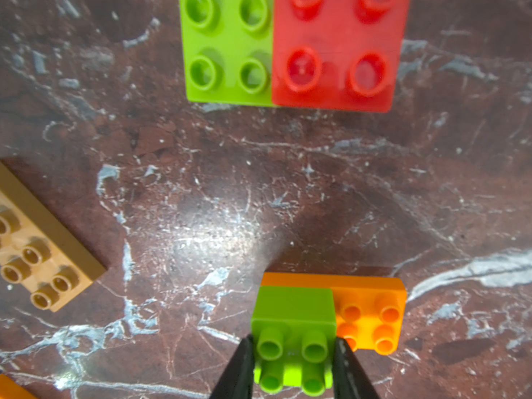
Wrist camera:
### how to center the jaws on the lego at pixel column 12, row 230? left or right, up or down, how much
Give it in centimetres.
12.0 cm left; 3.4 cm up

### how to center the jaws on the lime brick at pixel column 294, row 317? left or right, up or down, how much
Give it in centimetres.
0.0 cm right; 1.5 cm up

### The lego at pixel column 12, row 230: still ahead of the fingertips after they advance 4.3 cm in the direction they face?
no

